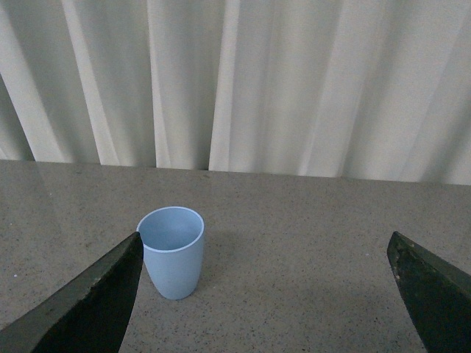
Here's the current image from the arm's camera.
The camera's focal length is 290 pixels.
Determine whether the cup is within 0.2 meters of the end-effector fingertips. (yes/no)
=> No
